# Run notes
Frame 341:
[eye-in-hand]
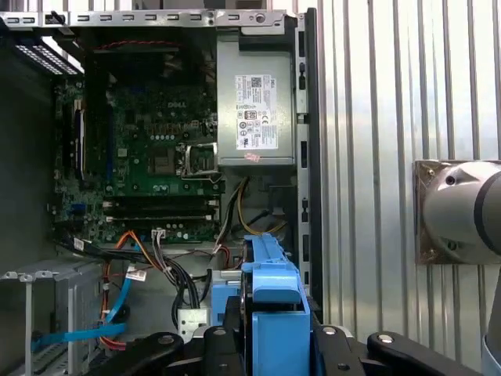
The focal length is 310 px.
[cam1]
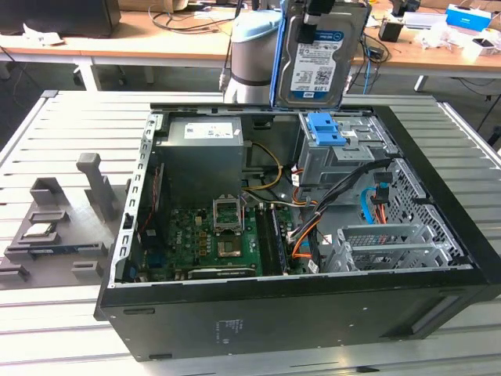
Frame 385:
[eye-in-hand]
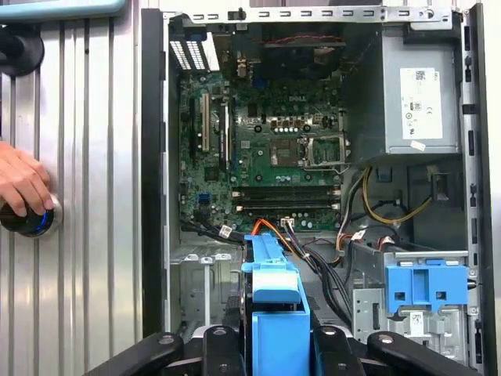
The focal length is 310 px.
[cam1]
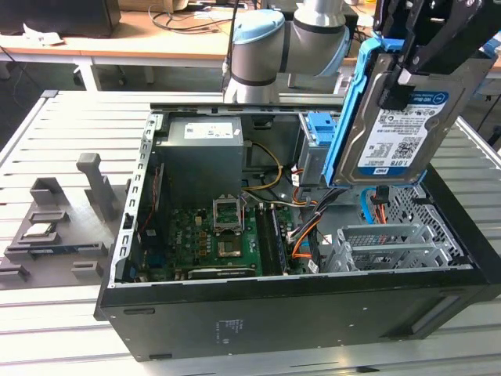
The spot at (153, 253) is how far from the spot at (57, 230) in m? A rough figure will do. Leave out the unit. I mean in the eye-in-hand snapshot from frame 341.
0.14
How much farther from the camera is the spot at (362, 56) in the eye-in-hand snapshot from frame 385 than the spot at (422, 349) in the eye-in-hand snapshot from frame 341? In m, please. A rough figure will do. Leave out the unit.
0.28
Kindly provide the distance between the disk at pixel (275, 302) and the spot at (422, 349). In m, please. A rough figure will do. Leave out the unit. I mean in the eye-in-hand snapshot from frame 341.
0.05
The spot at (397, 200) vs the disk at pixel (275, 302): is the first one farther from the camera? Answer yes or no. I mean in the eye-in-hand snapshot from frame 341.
Yes.
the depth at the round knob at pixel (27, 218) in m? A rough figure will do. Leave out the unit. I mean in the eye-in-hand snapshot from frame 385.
0.44
